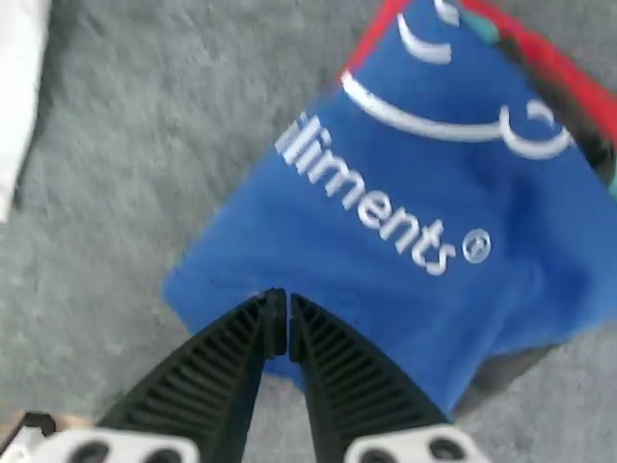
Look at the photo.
From where the camera is, is point (470, 81) the more distant one compared to the folded blue shirt seen at (405, 251)?
1: No
2: Yes
Answer: 1: No
From where the camera is, is point (312, 55) the more distant one compared to point (370, 173)?
1: Yes
2: No
Answer: 1: Yes
From where the camera is, is point (448, 149) the more distant one compared to point (308, 88)?
1: Yes
2: No
Answer: 2: No
Are the camera and point (337, 224) separated by more than 16 inches?
1: Yes
2: No
Answer: 2: No
Estimate the camera's range to point (576, 192).
1: 2.9 inches
2: 6.2 inches
Answer: 2: 6.2 inches
Measure point (312, 55) to the folded blue shirt seen at (405, 251), straight line.
1: 2.1 inches
2: 1.0 inches
3: 4.3 inches
Answer: 3: 4.3 inches
